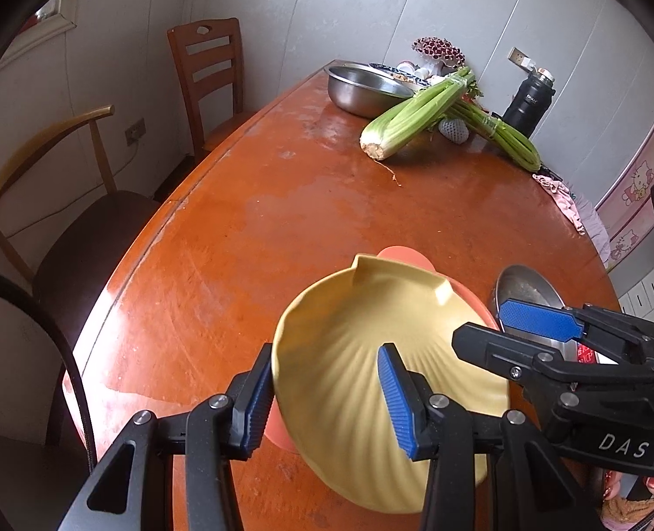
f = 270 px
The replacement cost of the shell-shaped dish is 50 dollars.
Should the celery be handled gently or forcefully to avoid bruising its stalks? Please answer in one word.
Gently

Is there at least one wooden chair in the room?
Yes, there is at least one wooden chair in the room.

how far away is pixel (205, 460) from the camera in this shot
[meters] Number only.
0.05

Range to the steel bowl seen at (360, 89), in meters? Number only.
0.34

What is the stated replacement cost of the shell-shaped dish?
50 dollars

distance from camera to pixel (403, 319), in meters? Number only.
0.15

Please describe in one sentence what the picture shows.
The picture shows black gripper arms with blue pads holding or reaching around a yellow shell-shaped dish above a reddish-brown wooden table, with celery, metal bowls, a black bottle and chairs nearby.

